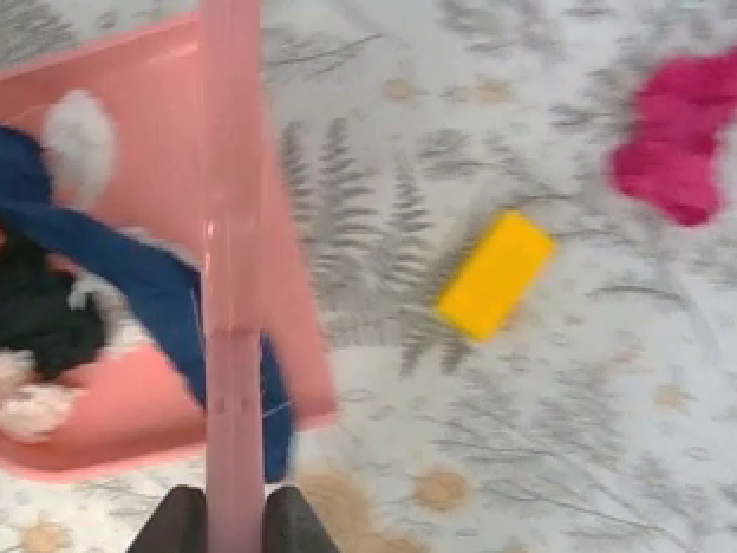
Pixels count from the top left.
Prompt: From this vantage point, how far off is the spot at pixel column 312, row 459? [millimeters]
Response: 436mm

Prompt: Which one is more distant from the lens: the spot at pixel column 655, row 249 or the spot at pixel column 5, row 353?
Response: the spot at pixel column 655, row 249

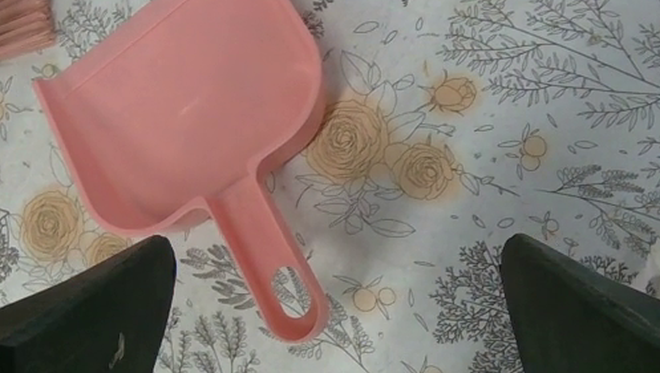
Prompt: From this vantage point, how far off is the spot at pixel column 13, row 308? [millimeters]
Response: 97mm

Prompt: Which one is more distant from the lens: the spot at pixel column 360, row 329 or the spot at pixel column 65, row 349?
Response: the spot at pixel column 360, row 329

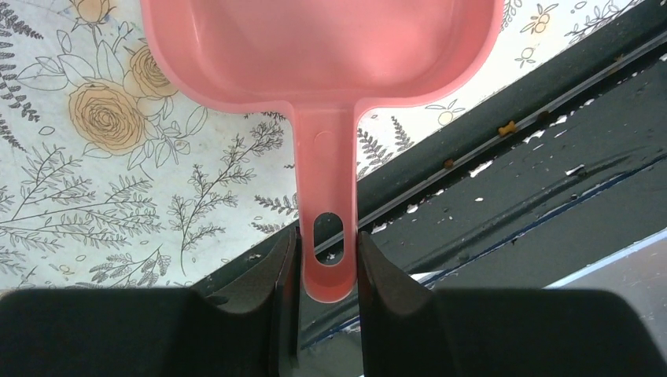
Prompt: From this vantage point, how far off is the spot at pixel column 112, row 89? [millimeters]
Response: 178mm

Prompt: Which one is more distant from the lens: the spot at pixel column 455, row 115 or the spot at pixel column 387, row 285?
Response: the spot at pixel column 455, row 115

